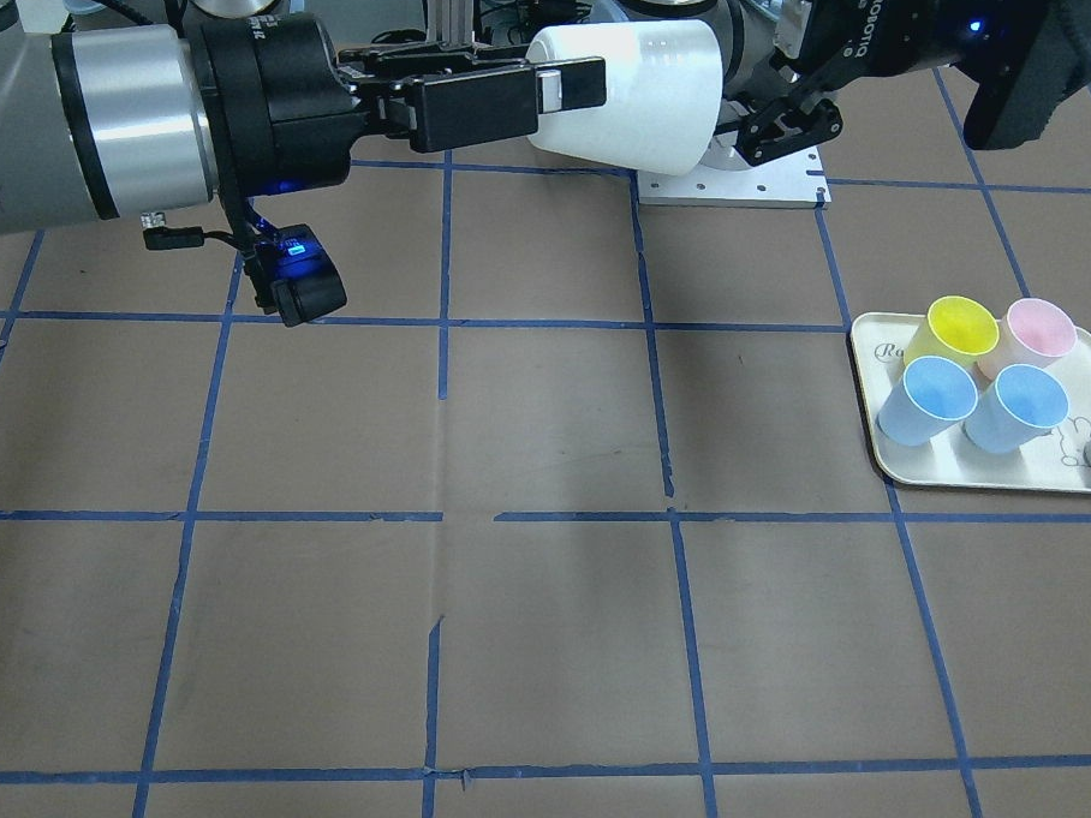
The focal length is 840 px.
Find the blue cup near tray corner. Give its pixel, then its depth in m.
(931, 393), 0.906 m
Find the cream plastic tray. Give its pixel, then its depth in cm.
(1059, 461), 91.1 cm
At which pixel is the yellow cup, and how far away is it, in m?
(954, 326), 0.942 m
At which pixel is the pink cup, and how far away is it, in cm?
(1035, 332), 94.3 cm
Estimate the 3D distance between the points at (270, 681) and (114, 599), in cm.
17.5
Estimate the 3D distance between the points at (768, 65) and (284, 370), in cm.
64.7
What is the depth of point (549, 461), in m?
0.888
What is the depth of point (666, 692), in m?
0.776
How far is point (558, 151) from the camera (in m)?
0.422
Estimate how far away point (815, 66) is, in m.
0.441
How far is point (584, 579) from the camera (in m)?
0.828
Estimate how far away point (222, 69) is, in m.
0.337
